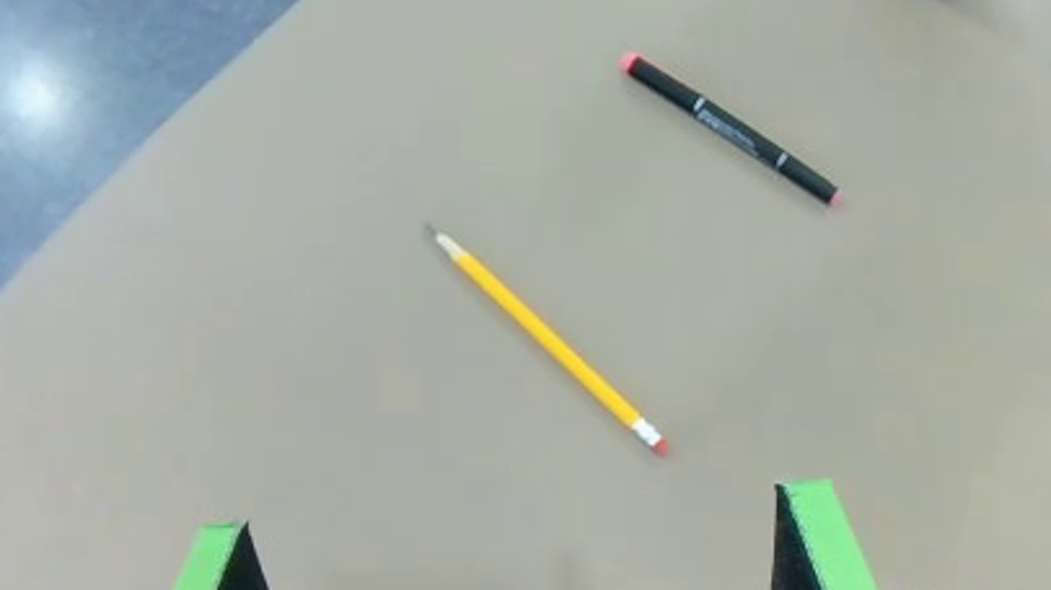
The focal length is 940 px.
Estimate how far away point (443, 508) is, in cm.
42.3
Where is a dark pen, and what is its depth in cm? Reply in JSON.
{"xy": [731, 128], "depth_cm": 47.8}
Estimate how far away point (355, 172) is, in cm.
48.6
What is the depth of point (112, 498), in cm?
42.8
